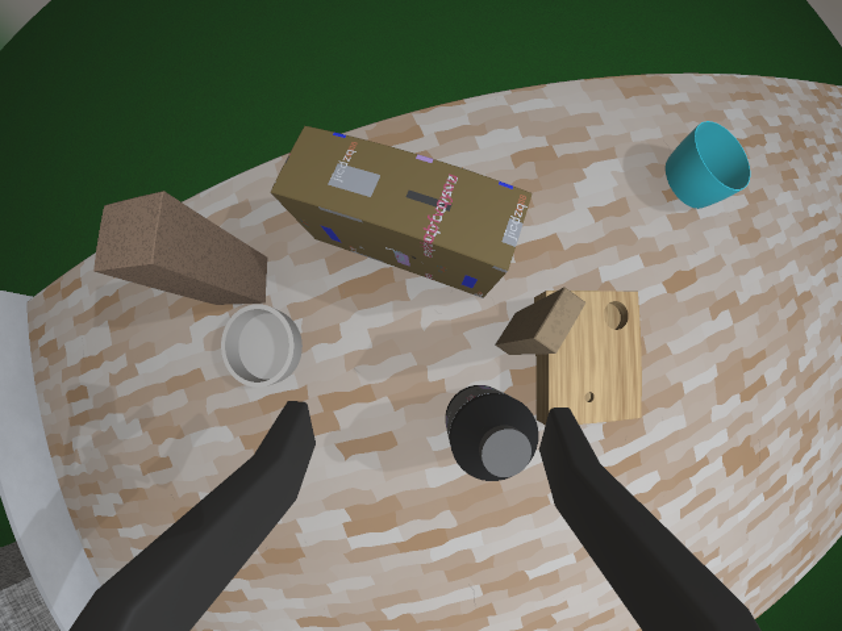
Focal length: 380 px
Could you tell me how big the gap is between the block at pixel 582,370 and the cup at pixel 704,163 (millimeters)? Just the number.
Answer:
152
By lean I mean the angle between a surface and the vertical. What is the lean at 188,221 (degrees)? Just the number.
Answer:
0
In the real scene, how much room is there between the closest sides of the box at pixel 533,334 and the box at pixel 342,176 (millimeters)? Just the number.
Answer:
33
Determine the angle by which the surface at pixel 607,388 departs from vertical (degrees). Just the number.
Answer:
90
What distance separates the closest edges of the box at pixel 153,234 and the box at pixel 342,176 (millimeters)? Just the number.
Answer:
53
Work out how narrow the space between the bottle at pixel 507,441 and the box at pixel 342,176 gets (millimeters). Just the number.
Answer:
80
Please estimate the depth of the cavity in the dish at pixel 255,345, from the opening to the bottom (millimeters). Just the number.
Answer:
25
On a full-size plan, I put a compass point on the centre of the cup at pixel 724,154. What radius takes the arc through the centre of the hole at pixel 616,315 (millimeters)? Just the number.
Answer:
228
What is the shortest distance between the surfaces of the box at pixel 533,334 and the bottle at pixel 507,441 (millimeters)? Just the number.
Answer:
34
